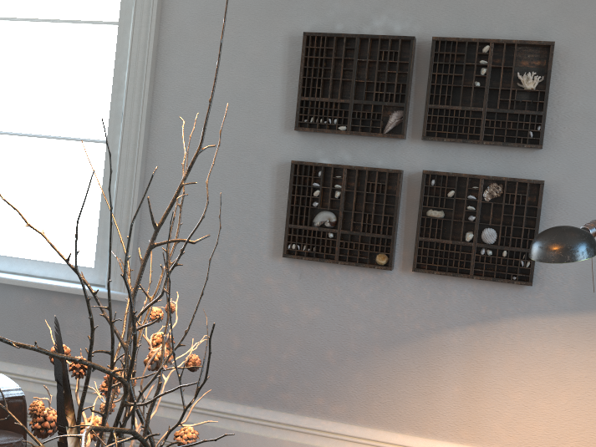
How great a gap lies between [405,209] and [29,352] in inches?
75.1

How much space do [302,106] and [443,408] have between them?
1.39 m

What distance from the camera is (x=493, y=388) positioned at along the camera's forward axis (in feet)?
9.83

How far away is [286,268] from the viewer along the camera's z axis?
3213 millimetres

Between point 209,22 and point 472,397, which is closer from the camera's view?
point 472,397

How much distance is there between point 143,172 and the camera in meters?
3.37

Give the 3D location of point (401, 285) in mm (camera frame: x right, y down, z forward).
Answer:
(431, 257, 3091)

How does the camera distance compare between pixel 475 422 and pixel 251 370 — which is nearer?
pixel 475 422

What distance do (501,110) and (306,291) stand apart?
3.58ft

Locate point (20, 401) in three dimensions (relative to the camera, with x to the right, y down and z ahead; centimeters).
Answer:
(-90, 58, 237)

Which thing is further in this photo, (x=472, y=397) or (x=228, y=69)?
(x=228, y=69)

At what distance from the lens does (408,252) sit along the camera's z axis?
121 inches

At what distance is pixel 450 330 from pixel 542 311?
36cm

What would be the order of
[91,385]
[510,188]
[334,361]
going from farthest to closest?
[91,385], [334,361], [510,188]

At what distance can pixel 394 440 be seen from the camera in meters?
3.07

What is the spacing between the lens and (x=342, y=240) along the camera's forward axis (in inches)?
123

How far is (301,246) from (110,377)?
84.5 inches

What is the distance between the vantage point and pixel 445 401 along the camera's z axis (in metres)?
3.04

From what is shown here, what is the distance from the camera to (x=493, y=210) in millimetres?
2983

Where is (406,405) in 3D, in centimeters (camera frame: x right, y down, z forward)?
(45, 76, 308)

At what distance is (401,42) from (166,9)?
109 cm

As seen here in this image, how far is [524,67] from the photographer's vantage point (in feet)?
9.70

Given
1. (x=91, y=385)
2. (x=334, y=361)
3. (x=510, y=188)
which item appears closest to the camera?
(x=510, y=188)
